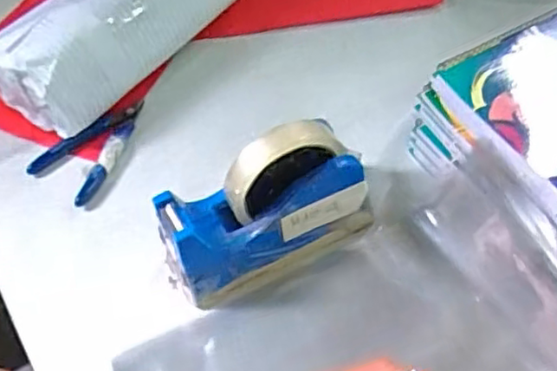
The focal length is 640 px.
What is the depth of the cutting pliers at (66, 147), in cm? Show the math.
Edges: (143, 101), (74, 203)
True size across the view ≈ 11.3 cm
Apparent size = √((143 - 74)² + (203 - 101)²) = 123 px
Distance from the camera = focal length · true size / apparent size = 640 · 11.3 / 123 = 58.8 cm
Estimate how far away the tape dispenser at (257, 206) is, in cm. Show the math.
Edges: (166, 261), (359, 160)
True size across the view ≈ 16.2 cm
Apparent size = √((359 - 166)² + (261 - 160)²) = 218 px
Distance from the camera = focal length · true size / apparent size = 640 · 16.2 / 218 = 47.6 cm
